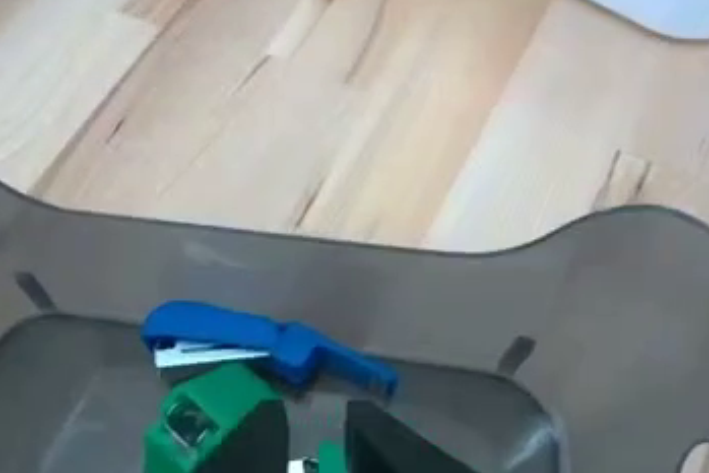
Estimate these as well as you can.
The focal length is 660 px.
1. Estimate the straight-line distance from the gripper tips to the blue stapler seen at (250,340).
0.075 m
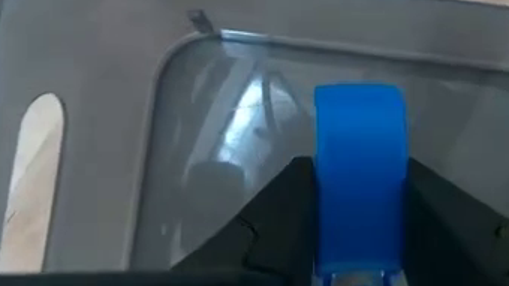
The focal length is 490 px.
2. Estimate the straight-line distance from the gripper tips to the grey bin seen at (81,44).
0.074 m
